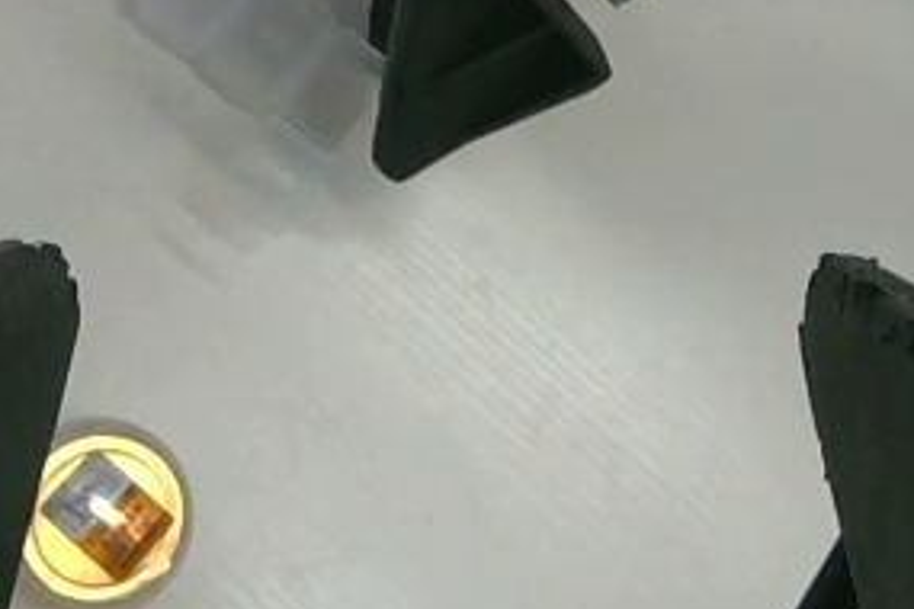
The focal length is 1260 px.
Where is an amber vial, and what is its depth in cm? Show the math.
Position in the image: (107, 520)
Edges: (89, 602), (131, 434)
Size in pixels = √((131 - 89)² + (602 - 434)²) = 173 px
Actual size ≈ 3.7 cm
Distance from the camera = focal length × actual size / size in pixels = 1260 × 3.7 / 173 = 26.9 cm
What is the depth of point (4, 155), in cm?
39.2
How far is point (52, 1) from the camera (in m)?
0.412
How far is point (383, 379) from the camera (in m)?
0.409
